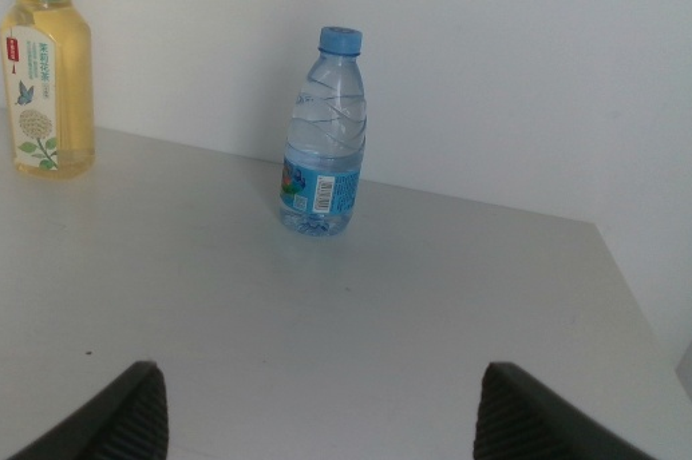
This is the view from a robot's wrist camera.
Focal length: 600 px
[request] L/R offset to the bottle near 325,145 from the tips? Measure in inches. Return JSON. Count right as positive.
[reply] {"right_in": 0.7}
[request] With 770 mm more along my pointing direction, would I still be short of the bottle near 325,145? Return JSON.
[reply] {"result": false}
